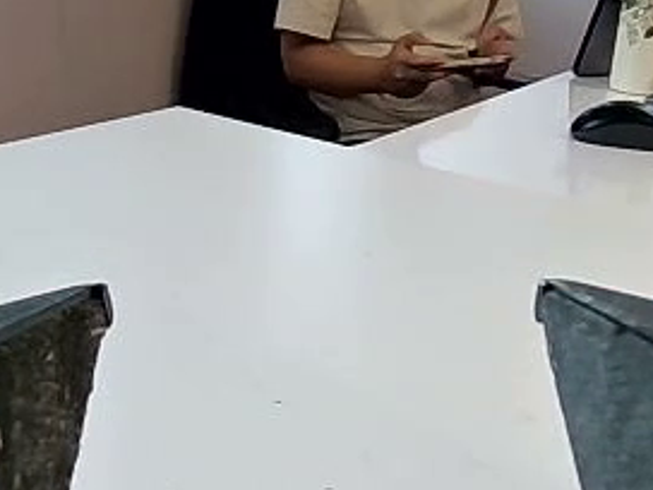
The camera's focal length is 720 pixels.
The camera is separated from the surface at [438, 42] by 45 inches.
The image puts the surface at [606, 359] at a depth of 3 inches.
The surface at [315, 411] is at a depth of 11 inches.
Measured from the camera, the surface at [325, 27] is 43 inches away.
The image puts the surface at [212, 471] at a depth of 10 inches.
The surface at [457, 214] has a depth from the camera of 19 inches.
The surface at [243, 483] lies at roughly 9 inches from the camera.
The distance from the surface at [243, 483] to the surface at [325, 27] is 37 inches.
